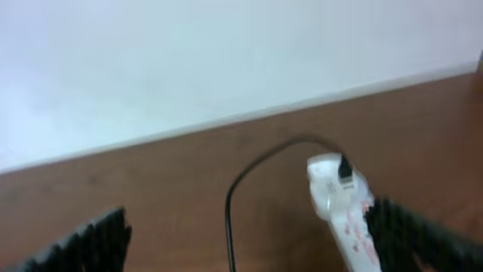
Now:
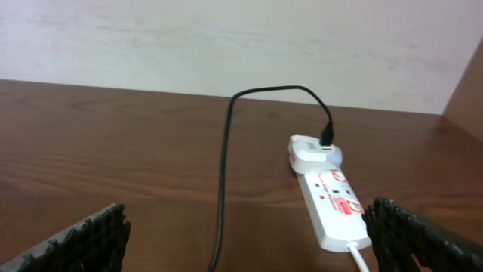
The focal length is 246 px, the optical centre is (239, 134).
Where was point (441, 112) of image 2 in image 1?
[474, 69]
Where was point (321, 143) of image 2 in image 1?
[340, 179]
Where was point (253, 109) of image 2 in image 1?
[261, 131]
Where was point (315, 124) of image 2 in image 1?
[331, 133]
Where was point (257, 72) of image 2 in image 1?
[255, 89]
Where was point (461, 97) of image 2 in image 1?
out of view
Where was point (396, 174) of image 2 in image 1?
[435, 181]
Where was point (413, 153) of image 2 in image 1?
[450, 143]
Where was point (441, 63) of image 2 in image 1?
[462, 16]
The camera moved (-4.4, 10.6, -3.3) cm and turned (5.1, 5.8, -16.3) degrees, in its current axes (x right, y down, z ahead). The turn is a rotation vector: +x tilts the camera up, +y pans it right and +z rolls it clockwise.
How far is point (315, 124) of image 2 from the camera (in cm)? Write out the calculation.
Match in image 1: (331, 133)
Lens distortion: small
Without the rotation = (331, 133) rotated by (-5.1, -5.8, 16.3) degrees = (298, 176)
Parallax in y = 176 - 124 = 52 px
Pixels from centre = 176 - 134 = 42 px
Depth = (focal length * move down - pixels from centre * move ahead) / parallax = (246 * 10.6 - 42 * (-3.3)) / 52 = (2607.6 - (-138.6)) / 52 = 2746.2 / 52 = 52.8 cm
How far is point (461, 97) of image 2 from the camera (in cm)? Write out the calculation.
Match in image 1: out of view, so can't triangulate
Estimated depth: about 59.3 cm
